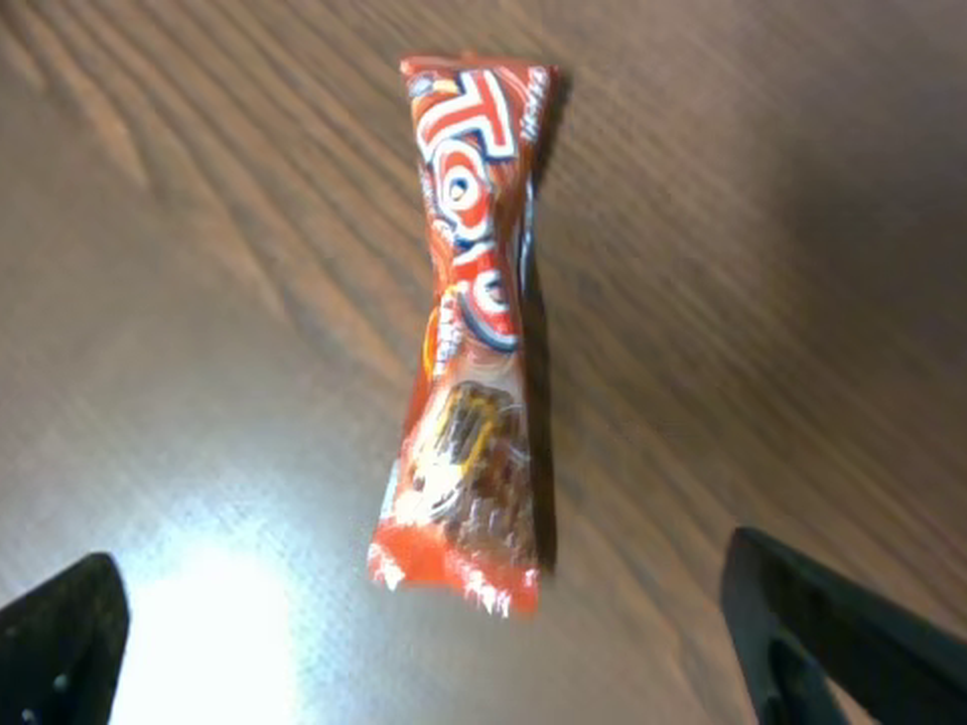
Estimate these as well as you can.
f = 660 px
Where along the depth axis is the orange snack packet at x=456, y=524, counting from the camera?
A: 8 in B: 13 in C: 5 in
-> A
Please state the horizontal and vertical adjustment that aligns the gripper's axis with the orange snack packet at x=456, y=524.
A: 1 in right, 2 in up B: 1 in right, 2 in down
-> B
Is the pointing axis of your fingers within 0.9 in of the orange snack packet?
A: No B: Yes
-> A
